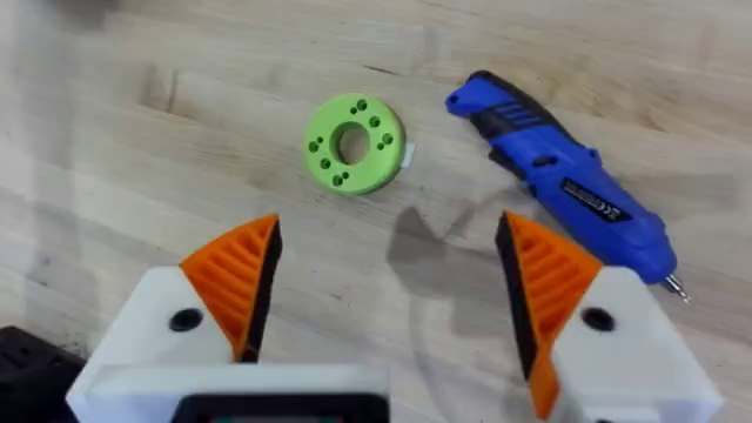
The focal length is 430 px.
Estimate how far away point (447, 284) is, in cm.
37.3
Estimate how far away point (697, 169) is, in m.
0.326
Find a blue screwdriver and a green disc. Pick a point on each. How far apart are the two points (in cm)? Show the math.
Blue screwdriver: pixel (612, 225), depth ≈ 29.8 cm
Green disc: pixel (350, 109), depth ≈ 37.7 cm
Difference in the image plane ≈ 21.1 cm
Depth difference = 37.7 - 29.8 = 7.9 cm
Straight-line distance = √(difference in the image plane² + depth difference²) = √(21.1² + 7.9²) = 22.5 cm
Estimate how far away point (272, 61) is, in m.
0.419
